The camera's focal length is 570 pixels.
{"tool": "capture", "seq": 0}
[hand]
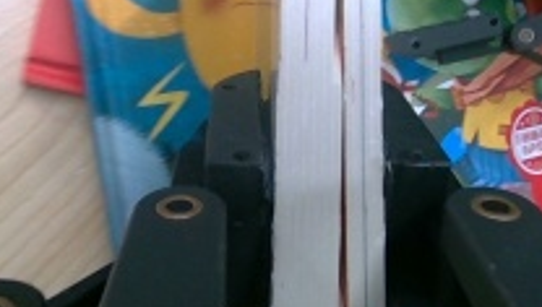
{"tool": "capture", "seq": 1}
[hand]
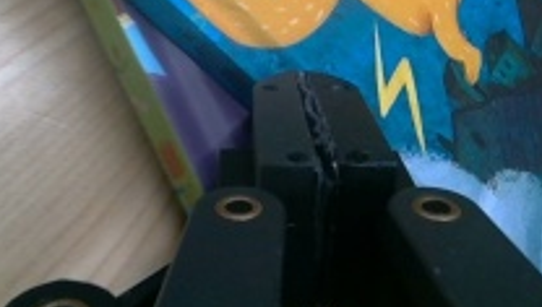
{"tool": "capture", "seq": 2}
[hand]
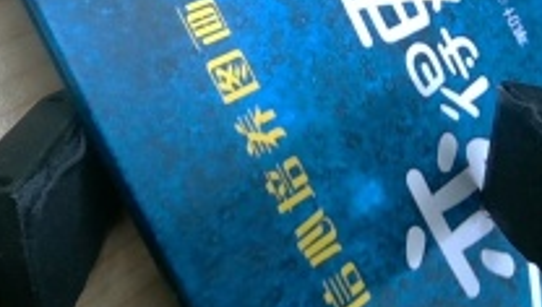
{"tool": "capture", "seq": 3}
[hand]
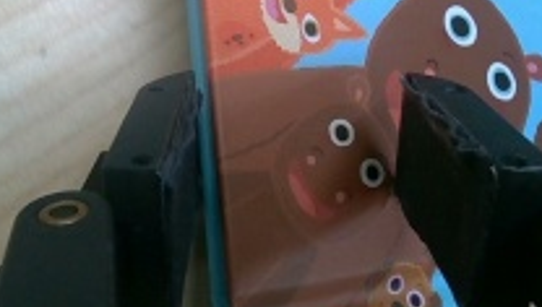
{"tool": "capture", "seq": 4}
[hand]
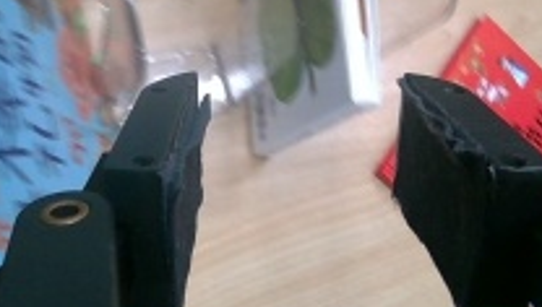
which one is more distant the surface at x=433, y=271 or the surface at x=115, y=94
The farther one is the surface at x=433, y=271.
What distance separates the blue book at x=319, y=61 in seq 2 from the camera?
It's 9.3 cm away.
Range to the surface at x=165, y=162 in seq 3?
Estimated at 7.2 cm.
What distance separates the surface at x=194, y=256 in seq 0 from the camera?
It's about 6.6 cm away.
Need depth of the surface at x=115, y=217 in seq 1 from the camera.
Close to 11.4 cm.
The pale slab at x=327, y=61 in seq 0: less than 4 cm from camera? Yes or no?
No.
